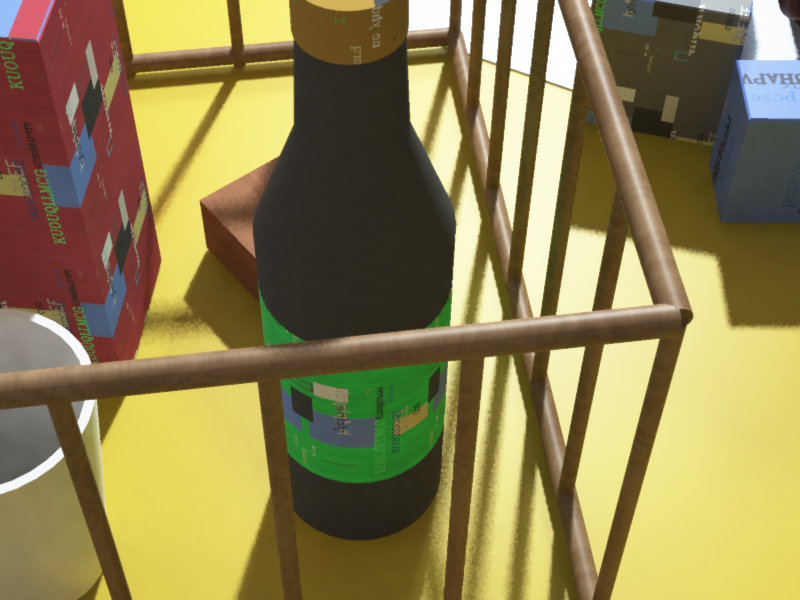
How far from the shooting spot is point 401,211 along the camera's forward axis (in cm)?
38.8

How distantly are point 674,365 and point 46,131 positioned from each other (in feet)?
0.673

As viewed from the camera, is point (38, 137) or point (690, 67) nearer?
point (38, 137)

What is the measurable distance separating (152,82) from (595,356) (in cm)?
30.0

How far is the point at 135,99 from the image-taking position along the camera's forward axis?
2.122ft

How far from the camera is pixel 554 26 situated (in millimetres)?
679

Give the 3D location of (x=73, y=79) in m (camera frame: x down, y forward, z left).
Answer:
(-0.069, 0.443, 0.102)

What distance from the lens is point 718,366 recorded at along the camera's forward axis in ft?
1.828

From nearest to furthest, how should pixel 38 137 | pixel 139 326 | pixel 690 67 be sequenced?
pixel 38 137
pixel 139 326
pixel 690 67

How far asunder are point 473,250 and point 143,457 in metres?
0.163

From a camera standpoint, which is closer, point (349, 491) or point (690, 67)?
point (349, 491)

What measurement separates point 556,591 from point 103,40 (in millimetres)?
245

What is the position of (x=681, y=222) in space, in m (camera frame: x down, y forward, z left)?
(-0.033, 0.604, -0.120)

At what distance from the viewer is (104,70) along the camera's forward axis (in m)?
0.476

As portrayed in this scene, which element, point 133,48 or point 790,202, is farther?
point 133,48

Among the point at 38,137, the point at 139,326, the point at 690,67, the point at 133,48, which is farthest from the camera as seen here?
the point at 133,48

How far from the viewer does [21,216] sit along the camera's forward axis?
469 mm

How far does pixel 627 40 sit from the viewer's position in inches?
23.45

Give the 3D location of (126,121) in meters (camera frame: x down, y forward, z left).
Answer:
(-0.064, 0.510, 0.099)

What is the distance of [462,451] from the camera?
38.0cm

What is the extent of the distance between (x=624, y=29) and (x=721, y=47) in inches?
1.60

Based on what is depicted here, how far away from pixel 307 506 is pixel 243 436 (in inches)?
1.92

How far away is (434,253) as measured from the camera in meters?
0.403
